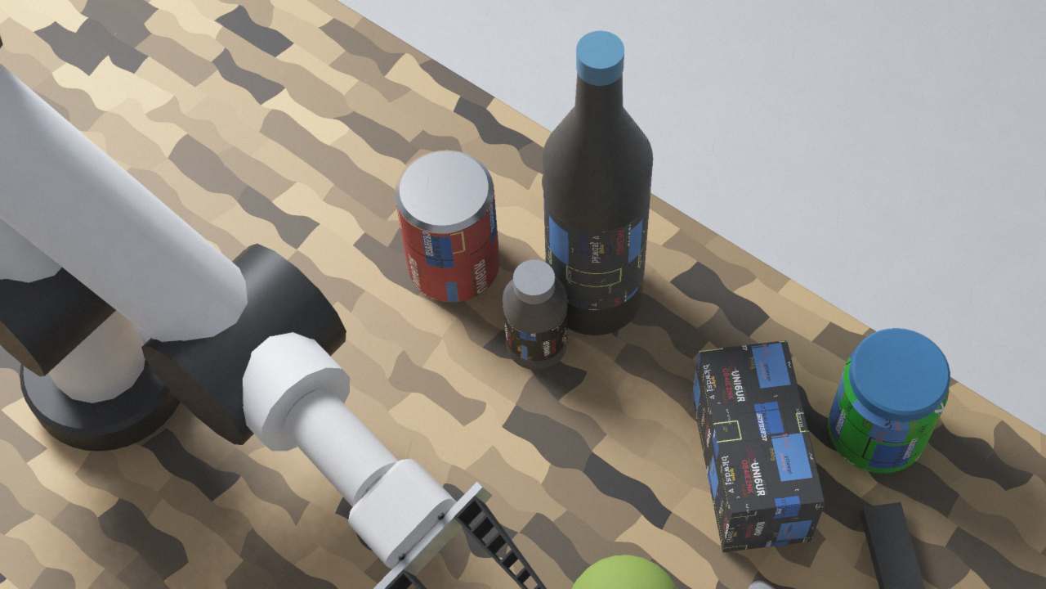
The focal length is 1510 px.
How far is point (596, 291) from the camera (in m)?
1.119
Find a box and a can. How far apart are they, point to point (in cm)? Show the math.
Box: at (756, 447), depth ≈ 104.5 cm
Can: at (449, 225), depth ≈ 110.2 cm
Gap in the image plane ≈ 26.6 cm
Depth gap = 110.2 - 104.5 = 5.7 cm
Total distance = sqrt(gap in the image plane^2 + depth gap^2) = sqrt(26.6^2 + 5.7^2) = 27.2 cm
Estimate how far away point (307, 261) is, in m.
1.219
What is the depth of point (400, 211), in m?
1.113
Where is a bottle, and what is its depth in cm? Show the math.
Location: (535, 316)
Edges: (504, 315), (567, 313)
Size in the image = sqrt((567 - 504)^2 + (315 - 313)^2) = 63 px
Physical size ≈ 4.6 cm
Depth = focal length * physical size / size in the image = 1510 * 4.6 / 63 = 110.3 cm
